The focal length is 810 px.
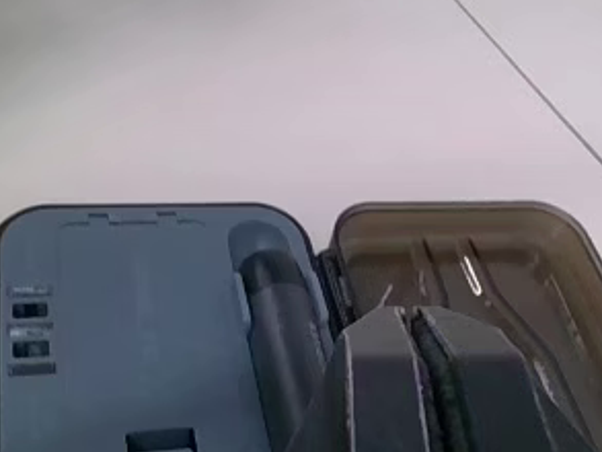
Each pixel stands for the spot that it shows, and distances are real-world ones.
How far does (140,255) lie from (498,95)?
6.96 inches

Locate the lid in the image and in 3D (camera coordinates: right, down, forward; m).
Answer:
[510, 286], at (0.061, 0.018, 0.236)

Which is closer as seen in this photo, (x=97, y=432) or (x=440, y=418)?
(x=440, y=418)

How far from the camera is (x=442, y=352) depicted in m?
0.076

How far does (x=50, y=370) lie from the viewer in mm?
175

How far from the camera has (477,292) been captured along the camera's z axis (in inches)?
9.07

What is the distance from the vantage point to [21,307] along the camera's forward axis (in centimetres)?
18.4

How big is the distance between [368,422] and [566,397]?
6.44 inches

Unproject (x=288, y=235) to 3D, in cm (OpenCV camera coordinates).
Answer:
(-0.3, 0.3, 21.7)

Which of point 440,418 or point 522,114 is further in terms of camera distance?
point 522,114

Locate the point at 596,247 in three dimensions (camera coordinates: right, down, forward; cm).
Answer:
(9.7, 0.7, 26.6)

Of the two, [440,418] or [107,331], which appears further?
[107,331]

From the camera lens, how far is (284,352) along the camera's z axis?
7.25 inches

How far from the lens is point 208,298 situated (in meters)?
0.197

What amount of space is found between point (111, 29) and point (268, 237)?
0.399 ft

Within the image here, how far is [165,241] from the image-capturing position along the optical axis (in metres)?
0.207

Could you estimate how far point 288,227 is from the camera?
21.9 cm
